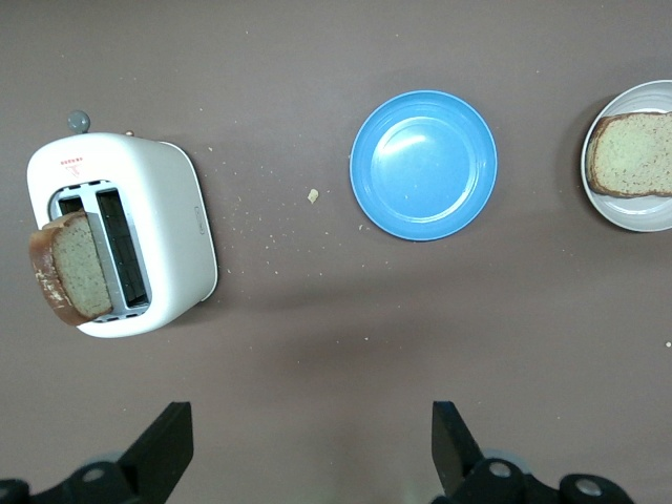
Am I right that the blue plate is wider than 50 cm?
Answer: No
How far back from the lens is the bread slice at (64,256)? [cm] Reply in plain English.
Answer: Close to 38.2 cm.
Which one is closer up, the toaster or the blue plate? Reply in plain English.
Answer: The toaster.
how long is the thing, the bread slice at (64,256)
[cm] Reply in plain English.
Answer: I'd put the bread slice at (64,256) at 10.2 cm.
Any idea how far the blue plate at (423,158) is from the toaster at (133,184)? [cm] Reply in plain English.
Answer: Roughly 36.5 cm in a straight line.
